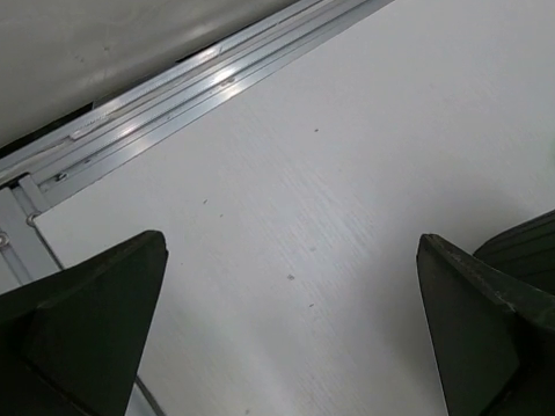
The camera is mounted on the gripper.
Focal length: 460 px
I'd like the distance from the camera to the surface at 457,241. Use mm. Number only.
394

Work out how far the surface at 519,74 is from the camera's viewpoint. Use mm. Number only.
444

please estimate depth for the surface at 101,13
Use mm. Number only.
332

What's the z-distance of the surface at 88,52 from the camera, in mm? Number only.
364

does the camera sit more than 800 millimetres from the surface at 35,203
No.

